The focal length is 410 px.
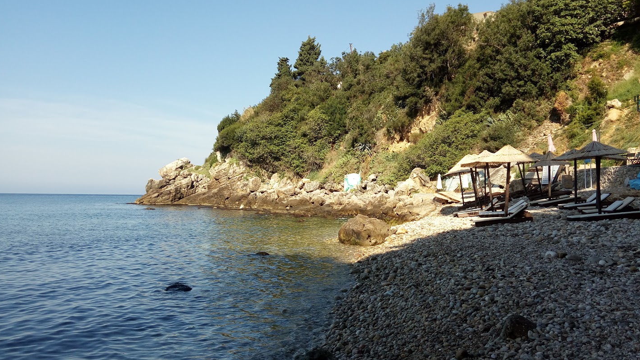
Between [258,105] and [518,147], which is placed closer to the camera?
[518,147]

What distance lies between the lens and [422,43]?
3611 centimetres

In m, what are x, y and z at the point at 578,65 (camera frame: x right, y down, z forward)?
(19.02, -8.40, 29.63)

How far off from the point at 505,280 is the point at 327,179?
3493 cm

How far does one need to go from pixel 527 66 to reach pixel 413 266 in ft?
84.5

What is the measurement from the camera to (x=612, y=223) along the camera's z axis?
396 inches

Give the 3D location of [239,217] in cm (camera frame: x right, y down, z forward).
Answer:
(-649, 305, 3333)

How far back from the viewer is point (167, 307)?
32.9 ft

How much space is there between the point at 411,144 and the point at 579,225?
27268 mm

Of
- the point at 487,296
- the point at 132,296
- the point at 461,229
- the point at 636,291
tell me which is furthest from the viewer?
the point at 461,229

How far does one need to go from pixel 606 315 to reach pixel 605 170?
698 inches

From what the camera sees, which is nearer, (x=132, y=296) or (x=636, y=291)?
(x=636, y=291)

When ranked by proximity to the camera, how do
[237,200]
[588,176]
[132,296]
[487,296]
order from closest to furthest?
[487,296], [132,296], [588,176], [237,200]

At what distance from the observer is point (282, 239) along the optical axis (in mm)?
20410

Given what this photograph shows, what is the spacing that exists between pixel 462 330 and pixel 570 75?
30606 millimetres

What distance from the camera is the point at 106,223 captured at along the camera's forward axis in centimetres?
3588

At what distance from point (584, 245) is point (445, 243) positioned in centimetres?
428

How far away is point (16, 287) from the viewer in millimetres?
12279

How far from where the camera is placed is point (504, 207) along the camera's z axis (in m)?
14.1

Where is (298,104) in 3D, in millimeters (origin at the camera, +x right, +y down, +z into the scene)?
(-2603, -9433, 51590)

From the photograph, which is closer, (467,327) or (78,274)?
(467,327)

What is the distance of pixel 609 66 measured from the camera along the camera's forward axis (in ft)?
95.3

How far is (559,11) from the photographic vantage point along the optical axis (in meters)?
29.9
